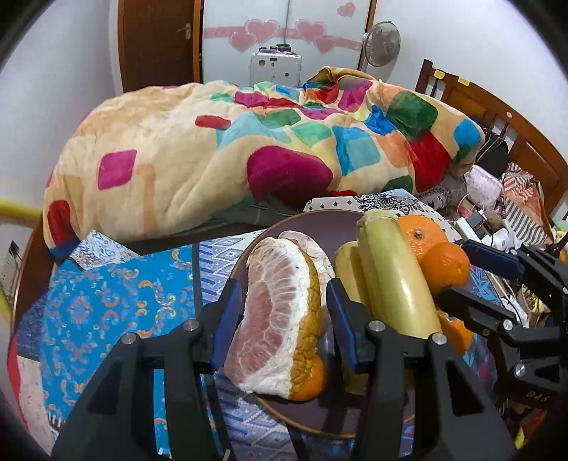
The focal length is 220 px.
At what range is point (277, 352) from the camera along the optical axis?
96mm

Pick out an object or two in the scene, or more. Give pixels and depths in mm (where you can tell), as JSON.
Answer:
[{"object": "pomelo wedge", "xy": [280, 315], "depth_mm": 108}, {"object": "patterned blue cloth", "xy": [116, 293], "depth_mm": 144}, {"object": "colourful patchwork blanket", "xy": [247, 142], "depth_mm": 326}, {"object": "small orange", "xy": [312, 379], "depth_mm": 95}, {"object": "dark brown plate", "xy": [284, 222], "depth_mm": 192}, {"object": "wooden headboard", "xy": [497, 116]}]

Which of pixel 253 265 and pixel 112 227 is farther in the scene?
pixel 112 227

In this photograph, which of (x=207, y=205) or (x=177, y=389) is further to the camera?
(x=207, y=205)

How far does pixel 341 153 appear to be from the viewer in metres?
0.43

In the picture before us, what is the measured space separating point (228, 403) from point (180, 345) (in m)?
0.09

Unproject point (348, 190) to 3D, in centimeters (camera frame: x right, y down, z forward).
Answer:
(12.6, -7.6, 41.7)

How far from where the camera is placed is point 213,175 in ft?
1.04

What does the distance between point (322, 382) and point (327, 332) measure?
44mm

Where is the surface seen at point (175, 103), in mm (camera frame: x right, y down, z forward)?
(-337, -386, 531)

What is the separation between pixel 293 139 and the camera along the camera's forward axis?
412mm

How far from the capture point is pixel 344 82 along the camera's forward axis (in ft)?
2.24

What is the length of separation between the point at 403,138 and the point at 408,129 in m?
0.08

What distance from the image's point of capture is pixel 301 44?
133.0 cm

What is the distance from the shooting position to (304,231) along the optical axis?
192mm

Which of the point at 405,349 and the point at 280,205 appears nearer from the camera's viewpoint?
the point at 405,349

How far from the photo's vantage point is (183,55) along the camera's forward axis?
149.0 centimetres

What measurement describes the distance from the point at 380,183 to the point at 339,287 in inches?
15.14
